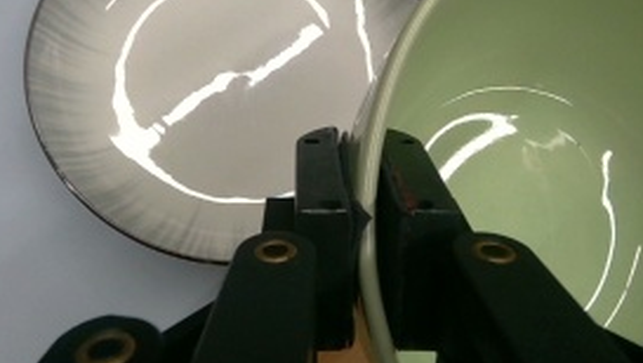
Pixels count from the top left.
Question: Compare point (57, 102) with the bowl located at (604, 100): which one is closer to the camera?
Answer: the bowl located at (604, 100)

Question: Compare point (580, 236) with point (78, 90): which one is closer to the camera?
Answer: point (580, 236)

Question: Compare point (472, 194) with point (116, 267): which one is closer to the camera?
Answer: point (472, 194)

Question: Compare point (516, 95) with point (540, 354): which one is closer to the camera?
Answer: point (540, 354)

